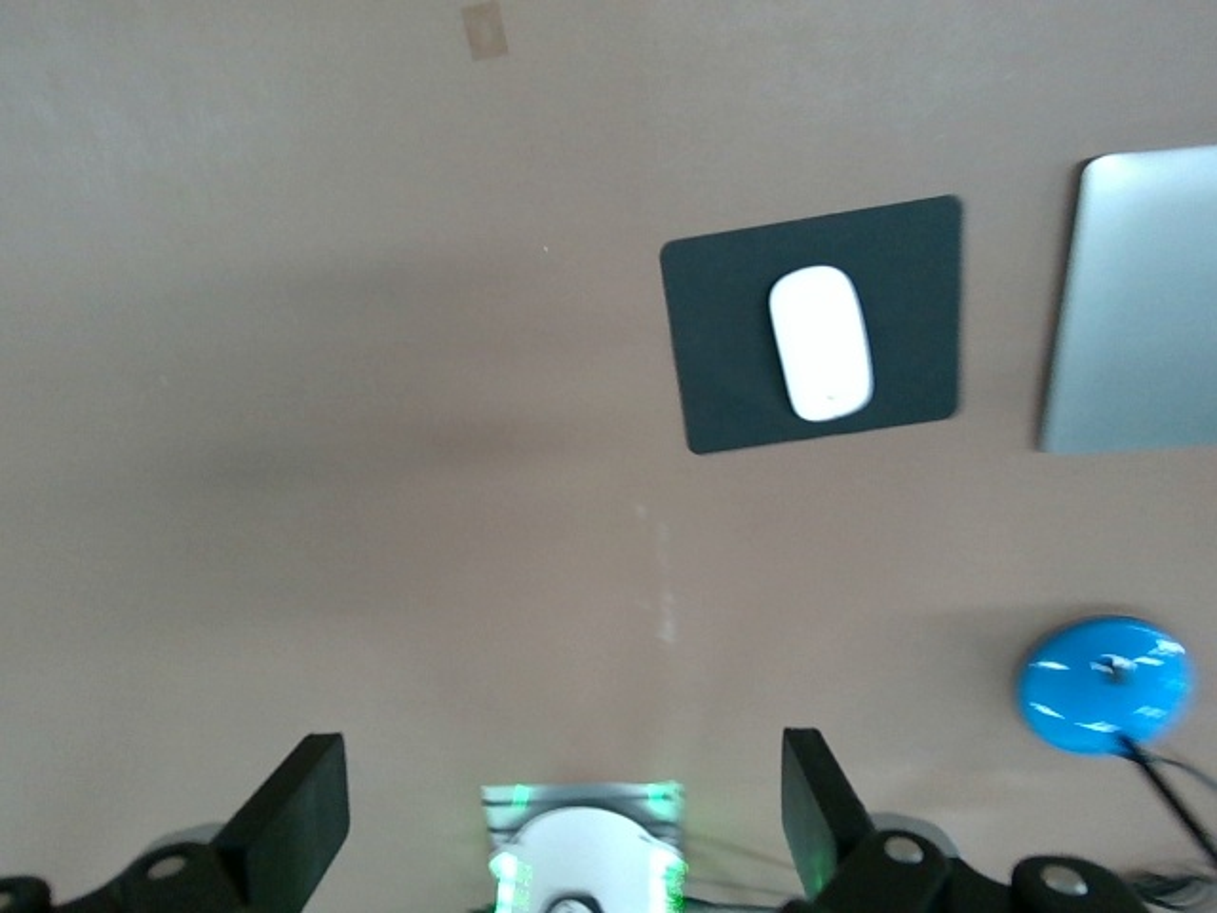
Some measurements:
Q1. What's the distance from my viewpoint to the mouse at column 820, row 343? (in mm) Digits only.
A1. 524

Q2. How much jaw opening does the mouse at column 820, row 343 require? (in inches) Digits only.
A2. 2.5

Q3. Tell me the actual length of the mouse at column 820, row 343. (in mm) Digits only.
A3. 113

